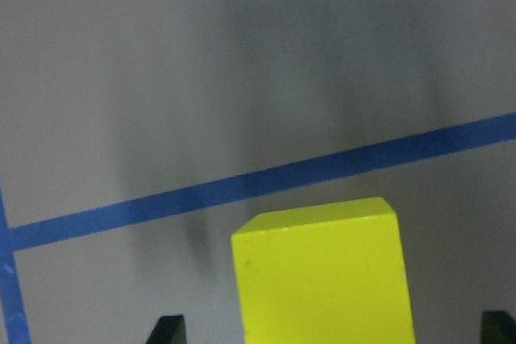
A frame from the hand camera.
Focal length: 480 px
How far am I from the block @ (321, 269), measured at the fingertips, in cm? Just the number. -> 3.0
